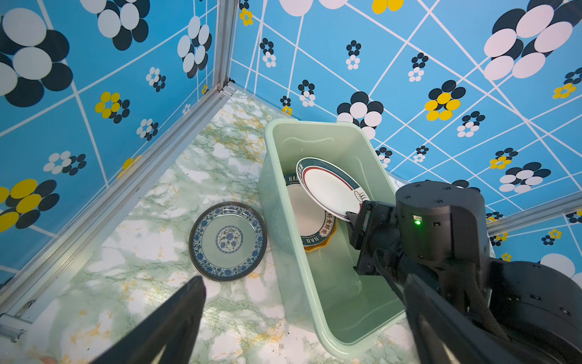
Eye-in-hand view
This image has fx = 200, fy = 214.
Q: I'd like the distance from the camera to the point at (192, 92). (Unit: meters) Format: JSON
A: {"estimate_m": 0.576}
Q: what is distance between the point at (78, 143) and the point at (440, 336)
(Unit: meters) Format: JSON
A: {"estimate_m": 0.484}
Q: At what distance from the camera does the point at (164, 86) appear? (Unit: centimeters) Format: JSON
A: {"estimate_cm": 45.4}
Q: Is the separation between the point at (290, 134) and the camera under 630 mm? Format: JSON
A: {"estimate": true}
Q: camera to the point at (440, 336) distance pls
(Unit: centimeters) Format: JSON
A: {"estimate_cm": 7.2}
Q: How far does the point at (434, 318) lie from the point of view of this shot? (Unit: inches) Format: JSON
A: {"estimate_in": 2.9}
